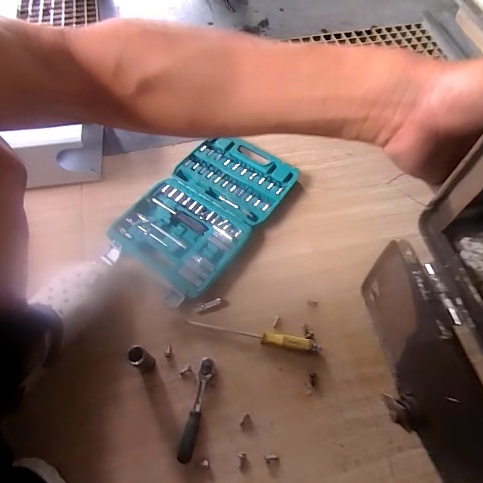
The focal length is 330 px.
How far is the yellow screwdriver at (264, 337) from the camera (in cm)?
57.9
